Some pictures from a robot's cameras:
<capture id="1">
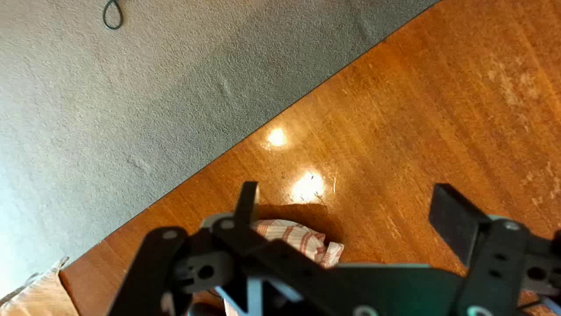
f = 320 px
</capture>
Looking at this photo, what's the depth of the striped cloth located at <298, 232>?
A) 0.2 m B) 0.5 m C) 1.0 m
B)
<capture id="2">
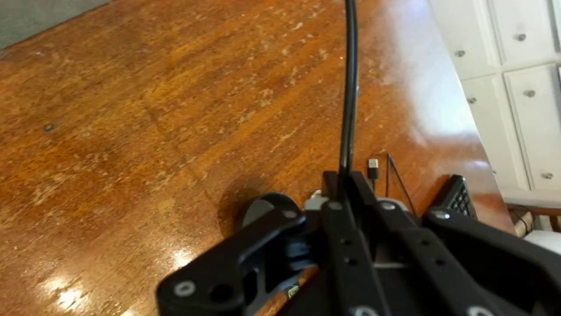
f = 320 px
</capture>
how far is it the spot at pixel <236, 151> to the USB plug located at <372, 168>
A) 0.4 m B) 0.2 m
B)
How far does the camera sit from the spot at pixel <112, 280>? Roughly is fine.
0.3 m
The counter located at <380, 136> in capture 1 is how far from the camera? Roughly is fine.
0.4 m
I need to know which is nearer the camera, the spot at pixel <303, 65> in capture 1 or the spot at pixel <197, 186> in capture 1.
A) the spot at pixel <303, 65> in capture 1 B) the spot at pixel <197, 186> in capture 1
B)
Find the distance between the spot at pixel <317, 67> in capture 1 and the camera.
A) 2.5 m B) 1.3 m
B)
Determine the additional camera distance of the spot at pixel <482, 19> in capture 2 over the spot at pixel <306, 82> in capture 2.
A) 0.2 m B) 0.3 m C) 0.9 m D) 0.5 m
C)
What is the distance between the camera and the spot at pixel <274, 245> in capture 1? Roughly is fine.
0.1 m
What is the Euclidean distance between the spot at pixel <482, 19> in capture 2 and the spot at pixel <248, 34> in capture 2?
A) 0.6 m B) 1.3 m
B)
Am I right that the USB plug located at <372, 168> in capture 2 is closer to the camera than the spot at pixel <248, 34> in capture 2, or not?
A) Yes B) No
B)
